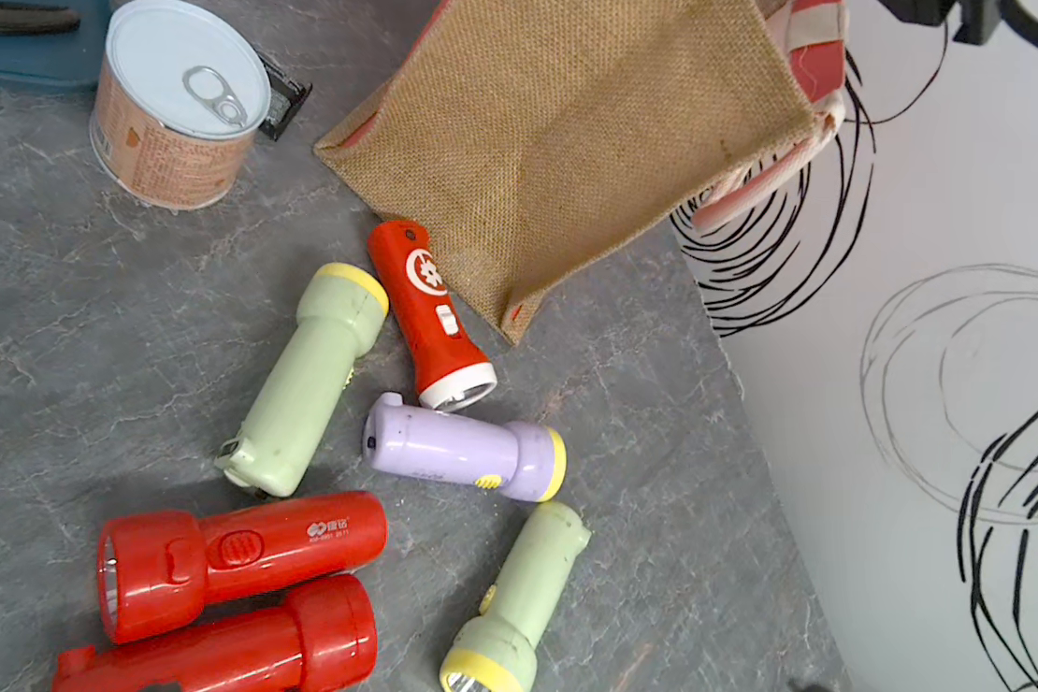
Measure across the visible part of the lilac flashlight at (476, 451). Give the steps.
Actual size ≈ 12.4 cm
Endpoints: (364, 427), (565, 471)
Size in pixels = √((565 − 364)² + (471 − 427)²) = 206 px
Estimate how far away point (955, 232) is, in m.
0.53
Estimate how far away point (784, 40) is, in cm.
43.8
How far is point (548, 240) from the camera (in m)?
0.41
